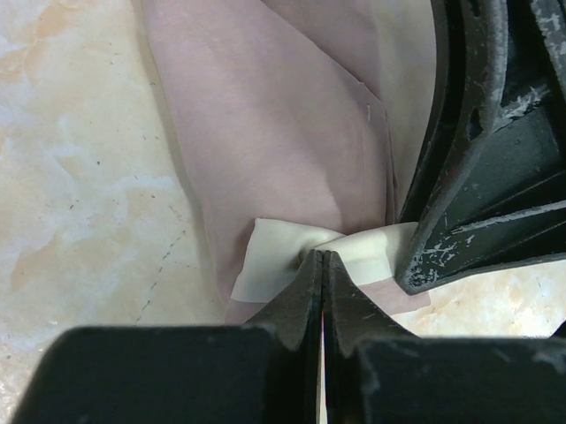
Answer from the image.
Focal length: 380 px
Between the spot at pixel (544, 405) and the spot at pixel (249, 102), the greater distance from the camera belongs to the spot at pixel (249, 102).
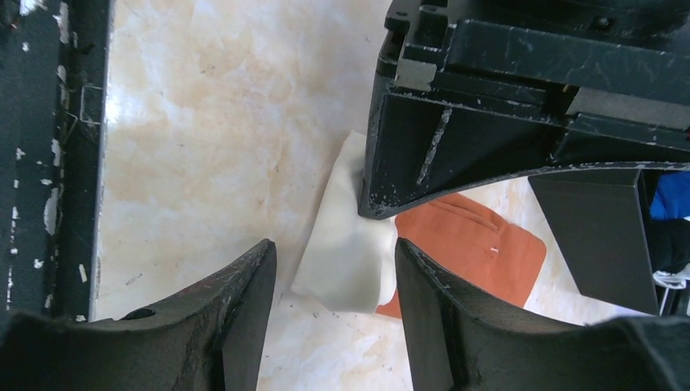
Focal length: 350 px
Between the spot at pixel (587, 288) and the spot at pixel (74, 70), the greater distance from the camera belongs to the spot at pixel (587, 288).
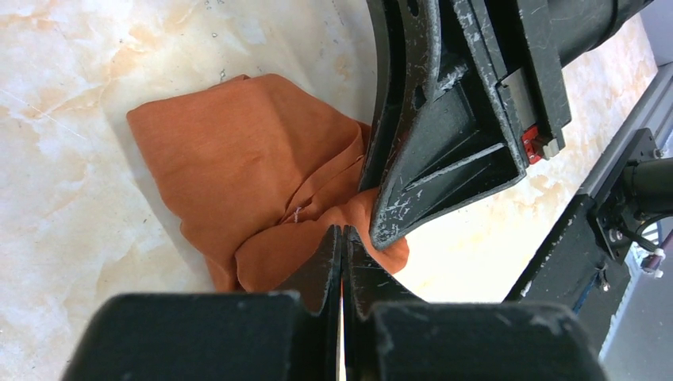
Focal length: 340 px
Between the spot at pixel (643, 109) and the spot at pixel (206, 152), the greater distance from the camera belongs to the spot at pixel (643, 109).
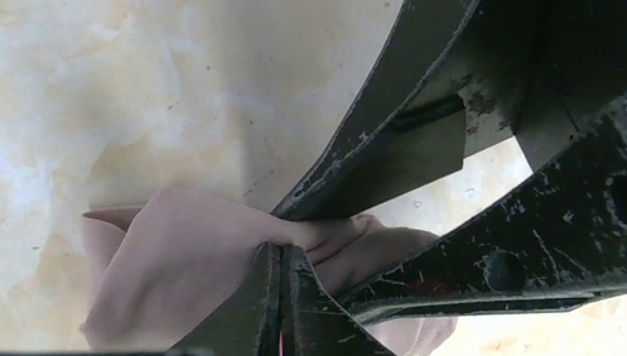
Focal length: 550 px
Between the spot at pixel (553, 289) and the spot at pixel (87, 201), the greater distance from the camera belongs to the spot at pixel (87, 201).
